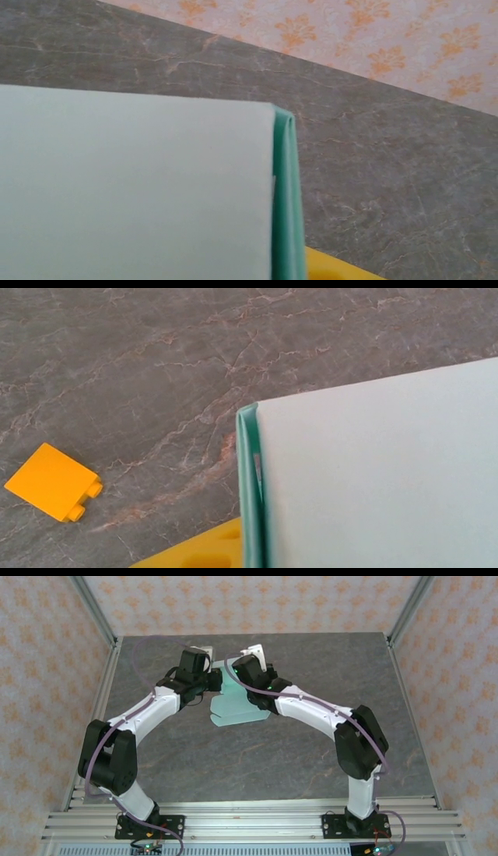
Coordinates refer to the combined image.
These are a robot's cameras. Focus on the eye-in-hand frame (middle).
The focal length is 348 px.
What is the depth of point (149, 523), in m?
0.223
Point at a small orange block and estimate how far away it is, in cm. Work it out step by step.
Pixel: (51, 481)
Edge pixels: (23, 464), (83, 501)
Size in the image = √((83 - 23)² + (501 - 464)²) = 70 px
Actual size ≈ 4.1 cm
Depth = focal length × actual size / size in the image = 348 × 4.1 / 70 = 20.4 cm
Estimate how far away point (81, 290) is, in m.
0.268
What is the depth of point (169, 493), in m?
0.233
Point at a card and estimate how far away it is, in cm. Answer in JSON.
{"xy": [405, 494], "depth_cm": 4.8}
